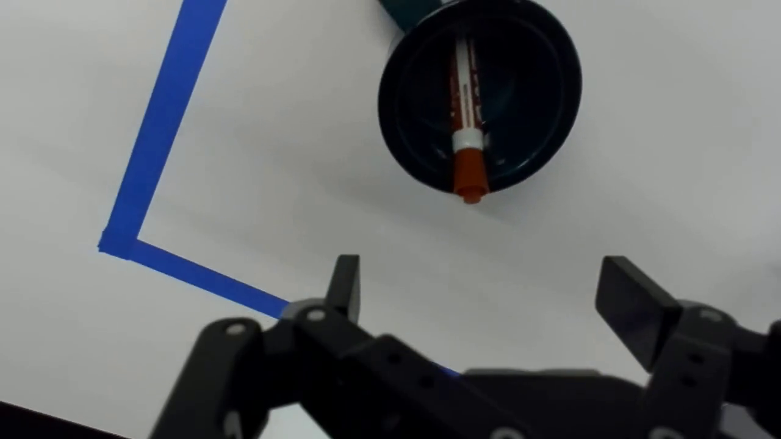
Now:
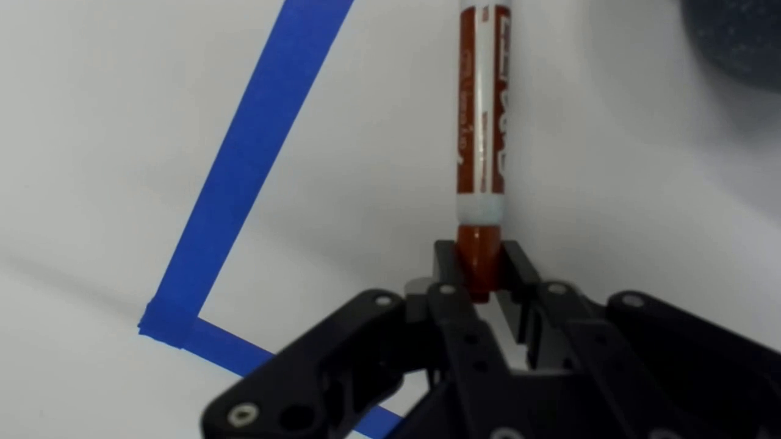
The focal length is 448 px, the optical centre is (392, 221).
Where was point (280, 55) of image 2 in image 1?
[169, 78]
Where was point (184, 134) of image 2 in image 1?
[114, 124]
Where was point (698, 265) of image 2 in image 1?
[433, 195]
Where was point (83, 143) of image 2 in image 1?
[49, 131]
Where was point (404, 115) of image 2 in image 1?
[249, 112]
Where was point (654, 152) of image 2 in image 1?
hidden
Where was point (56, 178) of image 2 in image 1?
[32, 153]
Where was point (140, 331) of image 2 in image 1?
[99, 250]
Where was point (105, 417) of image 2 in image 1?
[81, 309]
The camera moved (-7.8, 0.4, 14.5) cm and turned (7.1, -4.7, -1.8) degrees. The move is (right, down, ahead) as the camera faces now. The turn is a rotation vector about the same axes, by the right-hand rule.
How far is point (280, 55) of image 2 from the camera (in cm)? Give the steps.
Match in image 1: (169, 78)
Lens distortion: small
Corrected for the turn = (169, 78) rotated by (-7.1, 4.7, 1.8) degrees = (223, 135)
Disparity in y = 135 − 55 = 80 px
Pixels from centre = 135 − 221 = -86 px
Depth = (focal length × move down − pixels from centre × move ahead) ÷ disparity = (448 × 0.4 − (-86) × 14.5) ÷ 80 = (179.2 − (-1247)) ÷ 80 = 1426.2 ÷ 80 = 17.8 cm
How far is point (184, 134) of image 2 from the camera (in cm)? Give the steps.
Match in image 1: (114, 124)
Lens distortion: small
Corrected for the turn = (114, 124) rotated by (-7.1, 4.7, 1.8) degrees = (169, 176)
Disparity in y = 176 − 134 = 42 px
Pixels from centre = 176 − 221 = -45 px
Depth = (focal length × move down − pixels from centre × move ahead) ÷ disparity = (448 × 0.4 − (-45) × 14.5) ÷ 42 = (179.2 − (-652.5)) ÷ 42 = 831.7 ÷ 42 = 19.8 cm
